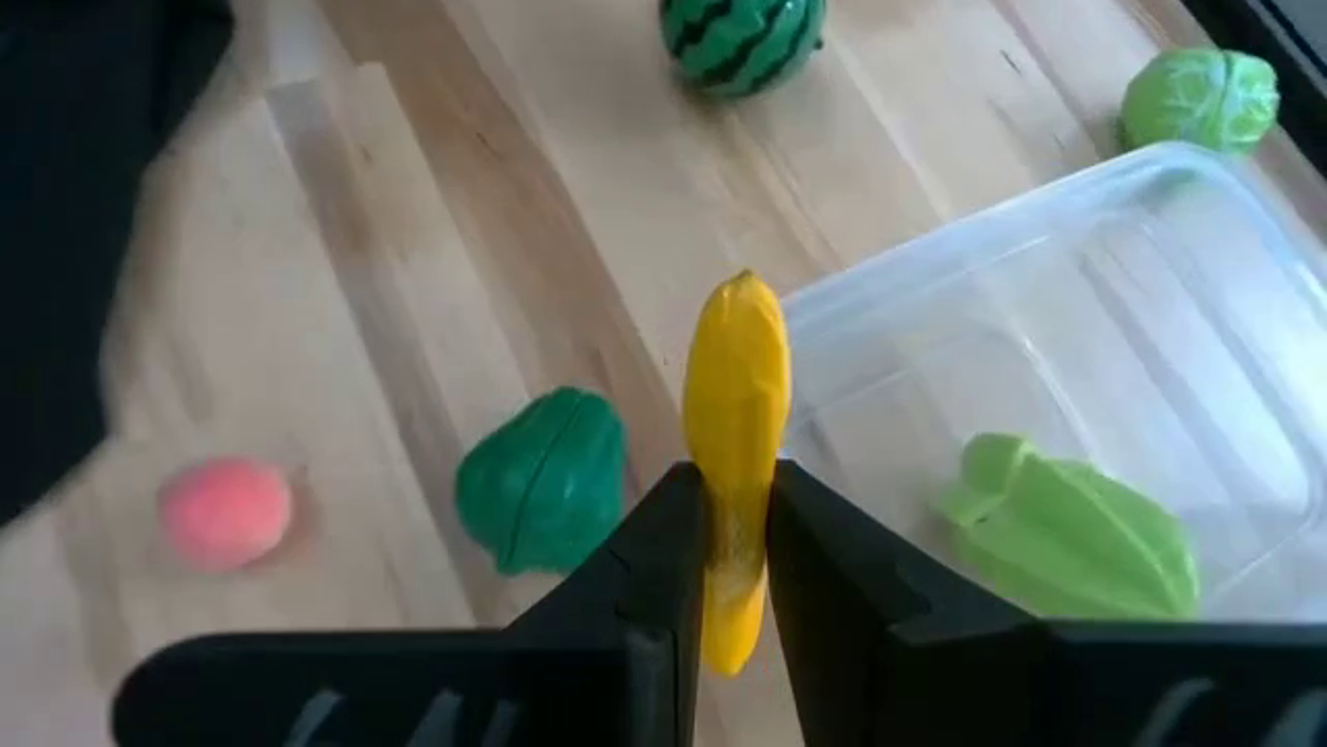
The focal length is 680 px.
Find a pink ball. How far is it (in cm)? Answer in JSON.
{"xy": [229, 496], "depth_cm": 18.6}
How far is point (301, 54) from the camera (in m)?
0.26
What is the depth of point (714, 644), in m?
0.11
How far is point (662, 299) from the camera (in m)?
0.25
